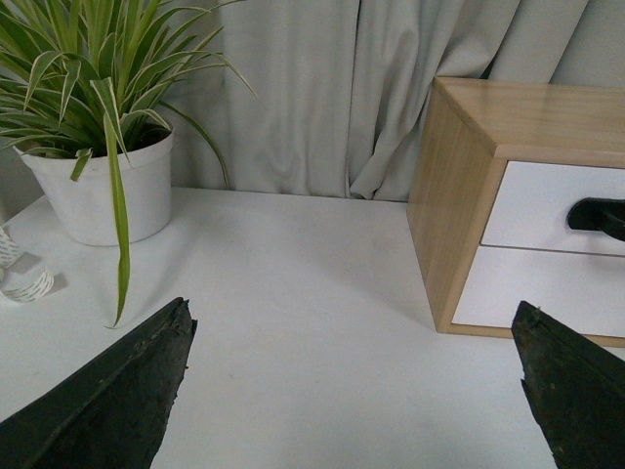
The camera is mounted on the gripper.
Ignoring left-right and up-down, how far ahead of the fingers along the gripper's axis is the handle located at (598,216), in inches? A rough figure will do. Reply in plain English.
The forward distance from the fingertips along the approach axis to the handle located at (598,216) is 8 in.
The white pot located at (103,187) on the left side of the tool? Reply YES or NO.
YES.
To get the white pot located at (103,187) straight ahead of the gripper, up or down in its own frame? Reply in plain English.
For pointing at the white pot located at (103,187), the required vertical shift in the gripper's own frame is down.
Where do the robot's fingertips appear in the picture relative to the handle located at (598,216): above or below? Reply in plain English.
In the picture, the robot's fingertips are below the handle located at (598,216).
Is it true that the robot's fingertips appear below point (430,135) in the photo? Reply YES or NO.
YES.
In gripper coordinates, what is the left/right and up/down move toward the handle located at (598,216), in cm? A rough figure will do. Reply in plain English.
In gripper coordinates, pointing the fingers straight at the handle located at (598,216) calls for a shift of 22 cm right and 7 cm down.
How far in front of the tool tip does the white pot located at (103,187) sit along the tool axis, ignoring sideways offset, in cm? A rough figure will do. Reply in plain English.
The approach-axis offset between the TCP and the white pot located at (103,187) is 34 cm.
